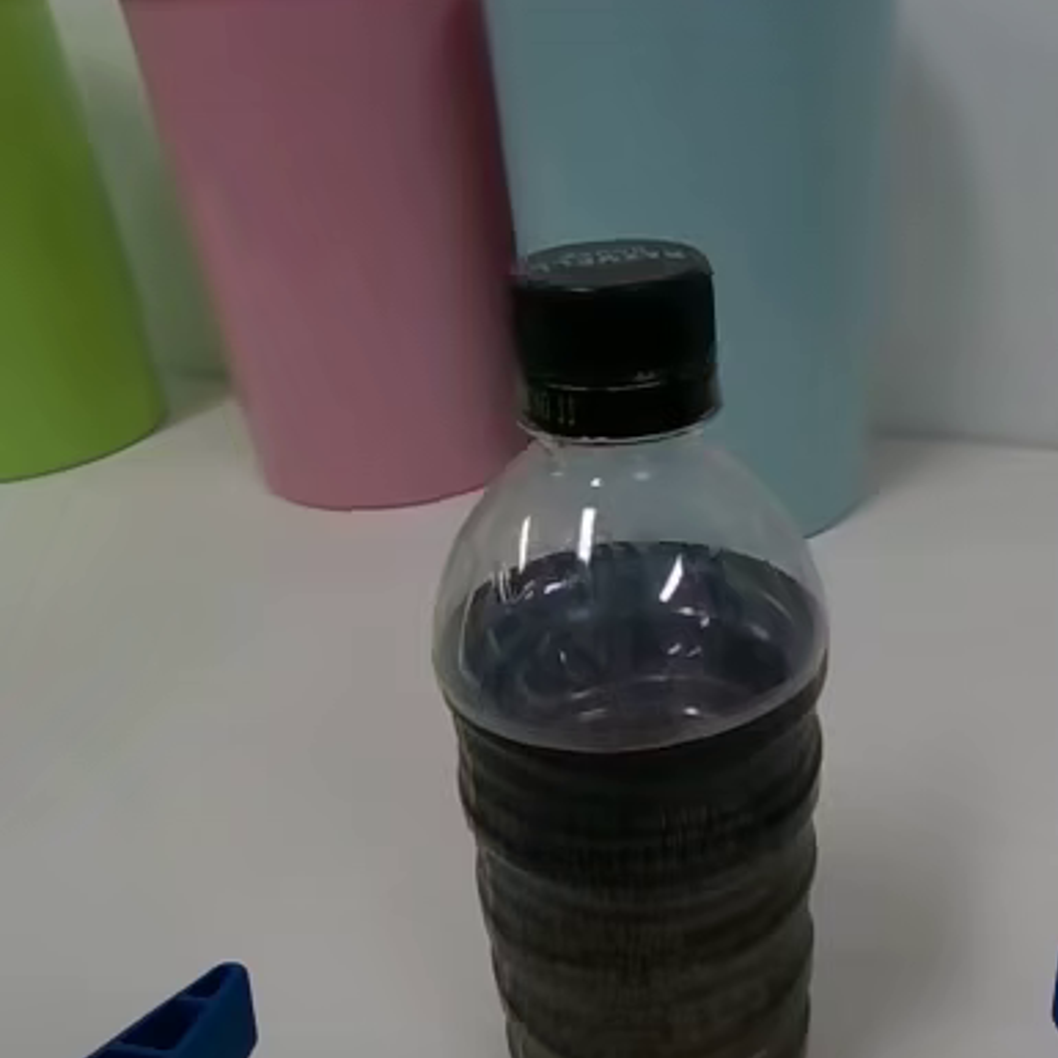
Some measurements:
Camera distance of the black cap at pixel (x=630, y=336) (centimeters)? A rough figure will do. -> 15 centimeters
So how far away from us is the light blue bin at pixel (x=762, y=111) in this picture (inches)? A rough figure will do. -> 14 inches
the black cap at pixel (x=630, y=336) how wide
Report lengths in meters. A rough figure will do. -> 0.03 meters
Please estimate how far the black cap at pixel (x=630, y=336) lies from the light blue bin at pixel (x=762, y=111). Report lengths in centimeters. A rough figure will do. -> 26 centimeters
